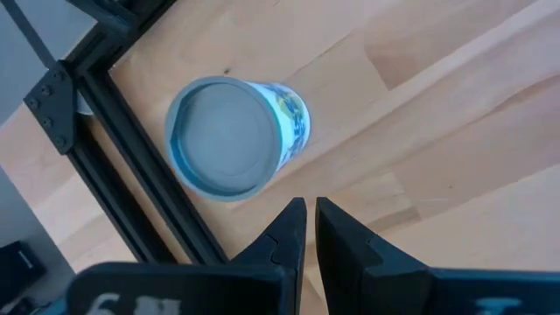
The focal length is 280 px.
L/R of the can at pixel (233, 136) w.r.t. gripper: Left
the can at pixel (233, 136) up/down from approach axis (gripper frame): 1.7 cm up
fingers to the can at pixel (233, 136) forward along the tool axis: 4.7 cm
